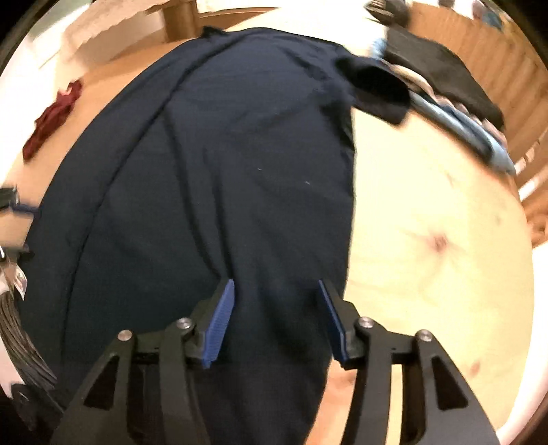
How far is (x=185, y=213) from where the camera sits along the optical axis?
5.34 inches

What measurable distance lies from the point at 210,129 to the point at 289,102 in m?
0.082

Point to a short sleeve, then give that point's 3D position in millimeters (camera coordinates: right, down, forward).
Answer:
[373, 89], at (120, -169, 194)

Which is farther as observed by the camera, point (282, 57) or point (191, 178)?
point (282, 57)

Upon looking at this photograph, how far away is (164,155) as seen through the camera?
0.158m

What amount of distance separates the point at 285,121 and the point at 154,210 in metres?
0.132

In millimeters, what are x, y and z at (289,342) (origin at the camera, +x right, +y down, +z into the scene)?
(8, 62, 103)

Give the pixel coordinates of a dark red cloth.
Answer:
(55, 116)

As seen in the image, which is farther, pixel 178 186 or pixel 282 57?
pixel 282 57

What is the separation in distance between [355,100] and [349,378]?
0.244m

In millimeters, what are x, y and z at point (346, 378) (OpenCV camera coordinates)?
(41, 85, 93)

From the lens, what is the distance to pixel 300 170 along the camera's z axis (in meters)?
0.147

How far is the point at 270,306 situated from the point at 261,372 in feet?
0.130

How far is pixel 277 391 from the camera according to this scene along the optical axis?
0.301 ft

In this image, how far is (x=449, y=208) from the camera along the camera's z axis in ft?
0.437

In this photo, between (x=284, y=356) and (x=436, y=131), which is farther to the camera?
(x=436, y=131)

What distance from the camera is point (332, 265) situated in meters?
0.120

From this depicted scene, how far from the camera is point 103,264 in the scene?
120mm

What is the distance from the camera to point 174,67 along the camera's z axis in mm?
231
